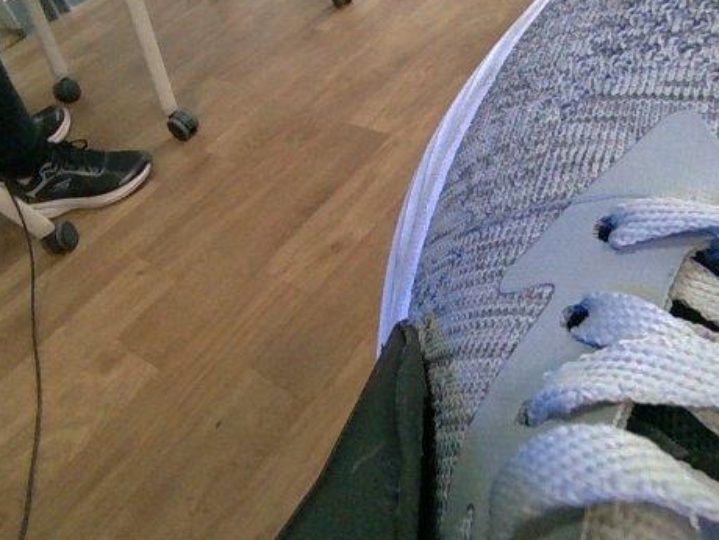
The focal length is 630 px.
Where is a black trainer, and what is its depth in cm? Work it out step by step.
Position in the image: (77, 177)
Edges: (21, 187), (150, 158)
Size in pixels = sqrt((150 - 21)**2 + (187 - 158)**2) = 132 px
True size ~ 22.3 cm
Distance from the camera = focal length * true size / size in pixels = 630 * 22.3 / 132 = 106.4 cm
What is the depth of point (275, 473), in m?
0.68
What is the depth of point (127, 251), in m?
1.03
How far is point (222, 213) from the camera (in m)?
1.04
